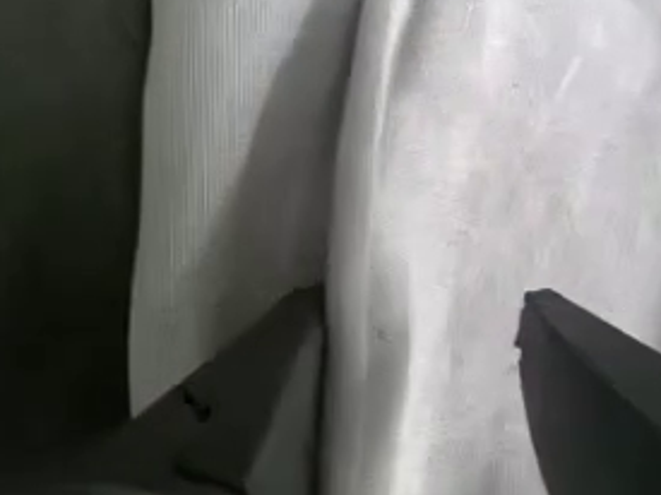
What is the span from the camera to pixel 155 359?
0.110m

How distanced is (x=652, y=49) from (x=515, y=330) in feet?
0.183

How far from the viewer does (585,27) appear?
127mm

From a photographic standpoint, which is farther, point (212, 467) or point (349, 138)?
point (349, 138)

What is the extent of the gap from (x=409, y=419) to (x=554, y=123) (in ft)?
0.174

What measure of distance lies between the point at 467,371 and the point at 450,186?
1.13 inches

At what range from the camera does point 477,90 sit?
118 millimetres

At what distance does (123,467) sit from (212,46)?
6.3 centimetres

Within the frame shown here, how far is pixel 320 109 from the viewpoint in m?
0.112

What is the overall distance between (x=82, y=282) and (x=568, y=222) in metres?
0.077

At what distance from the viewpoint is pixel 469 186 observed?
119 millimetres

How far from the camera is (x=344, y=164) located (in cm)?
11.0

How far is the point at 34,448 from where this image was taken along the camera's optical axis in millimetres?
112

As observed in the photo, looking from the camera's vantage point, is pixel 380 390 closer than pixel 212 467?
No

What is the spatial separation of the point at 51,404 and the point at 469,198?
6.8cm

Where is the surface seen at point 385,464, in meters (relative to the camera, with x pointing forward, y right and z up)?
(0.112, 0.008, -0.030)

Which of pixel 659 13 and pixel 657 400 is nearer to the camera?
pixel 657 400

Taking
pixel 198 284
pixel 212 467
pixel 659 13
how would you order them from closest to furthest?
pixel 212 467
pixel 198 284
pixel 659 13

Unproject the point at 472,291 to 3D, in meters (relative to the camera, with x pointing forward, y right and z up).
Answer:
(0.121, 0.022, -0.007)

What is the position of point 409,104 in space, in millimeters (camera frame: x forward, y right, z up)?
(113, 12, 21)

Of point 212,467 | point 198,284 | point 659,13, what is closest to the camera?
point 212,467

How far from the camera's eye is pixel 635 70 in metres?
0.132

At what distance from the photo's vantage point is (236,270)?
0.109 metres
